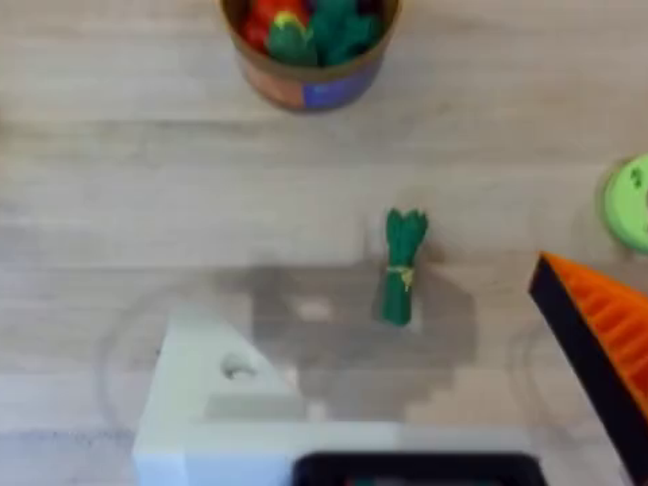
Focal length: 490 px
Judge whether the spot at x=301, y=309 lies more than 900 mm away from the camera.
no
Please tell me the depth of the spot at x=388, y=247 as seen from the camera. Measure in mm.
438
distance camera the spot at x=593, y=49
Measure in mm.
477
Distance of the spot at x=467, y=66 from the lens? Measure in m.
0.469
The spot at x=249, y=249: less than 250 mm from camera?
no
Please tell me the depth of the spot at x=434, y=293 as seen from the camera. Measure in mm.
434
